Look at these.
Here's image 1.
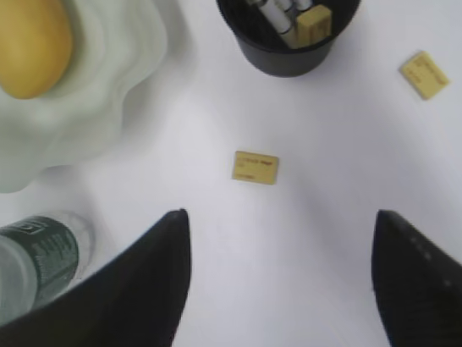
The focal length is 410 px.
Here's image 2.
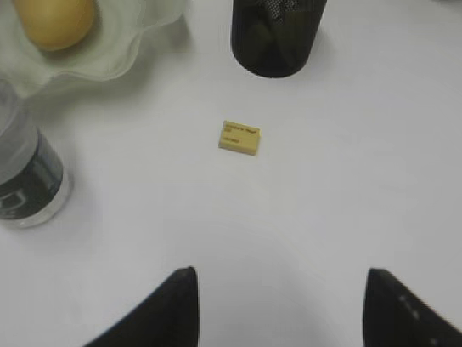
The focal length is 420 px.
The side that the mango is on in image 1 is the left.
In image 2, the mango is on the left.
